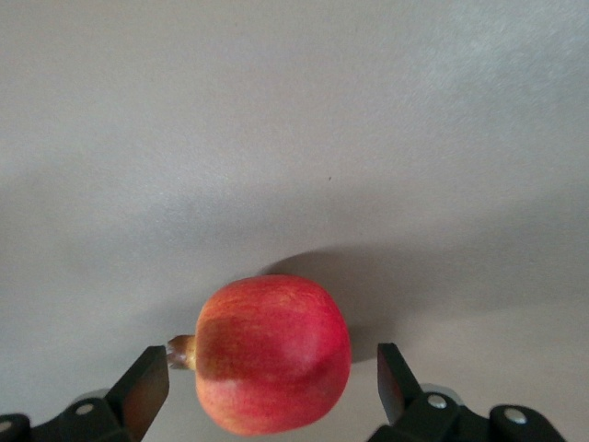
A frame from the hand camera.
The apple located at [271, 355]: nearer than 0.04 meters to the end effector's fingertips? yes
